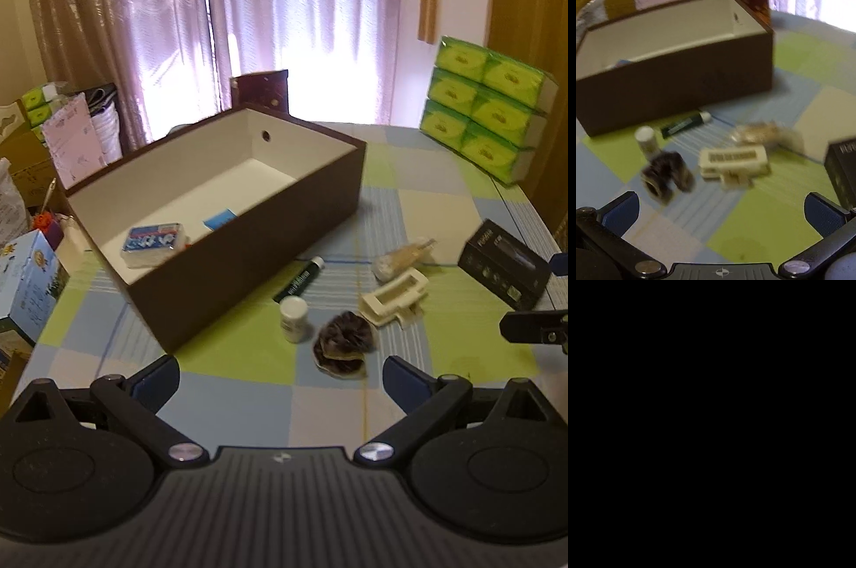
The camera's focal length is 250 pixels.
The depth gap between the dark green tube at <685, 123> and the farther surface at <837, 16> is 856 millimeters.
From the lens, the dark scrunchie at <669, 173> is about 316 millimeters away.
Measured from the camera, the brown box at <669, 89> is 369 millimeters away.
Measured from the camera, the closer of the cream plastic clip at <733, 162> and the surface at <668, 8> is the cream plastic clip at <733, 162>.
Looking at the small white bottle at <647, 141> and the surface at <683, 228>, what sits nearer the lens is the surface at <683, 228>.
